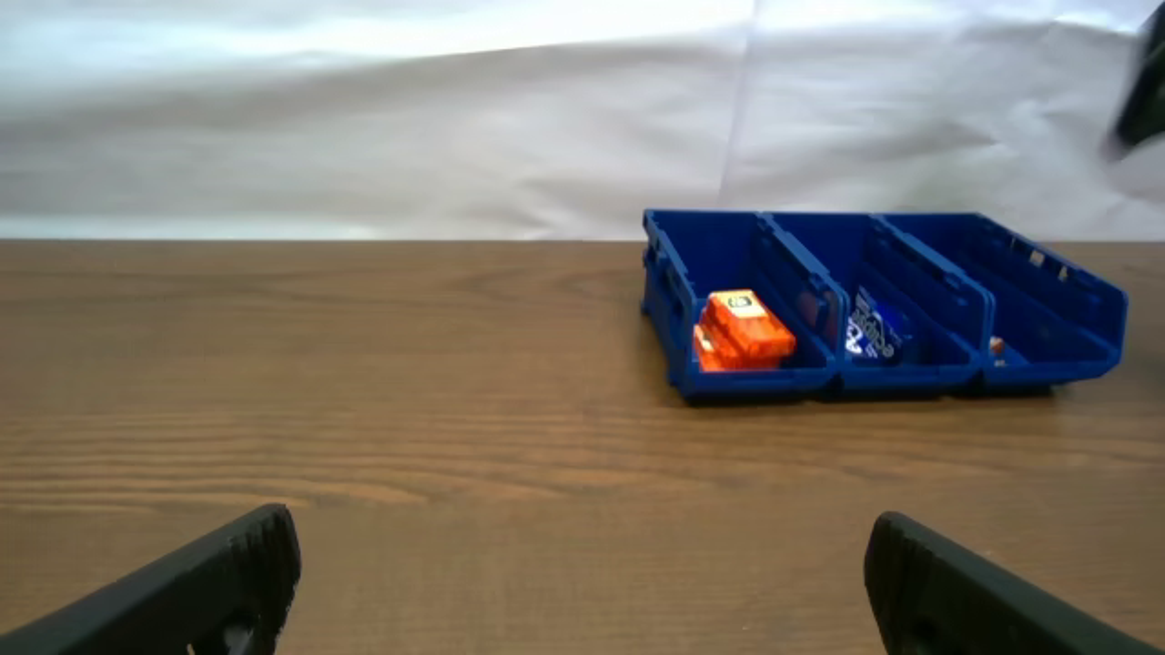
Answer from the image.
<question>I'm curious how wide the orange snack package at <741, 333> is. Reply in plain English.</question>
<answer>For the orange snack package at <741, 333>, the width is 6 centimetres.</answer>
